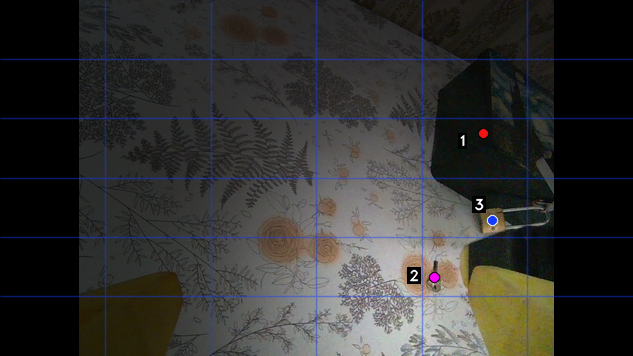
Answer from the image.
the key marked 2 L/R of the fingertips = Right.
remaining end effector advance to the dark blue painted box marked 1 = 22.4 cm.
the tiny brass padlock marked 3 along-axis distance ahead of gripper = 22.1 cm.
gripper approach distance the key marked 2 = 15.6 cm.
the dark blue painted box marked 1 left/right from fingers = Right 17.1 cm.
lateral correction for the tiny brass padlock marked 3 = Right 20.6 cm.
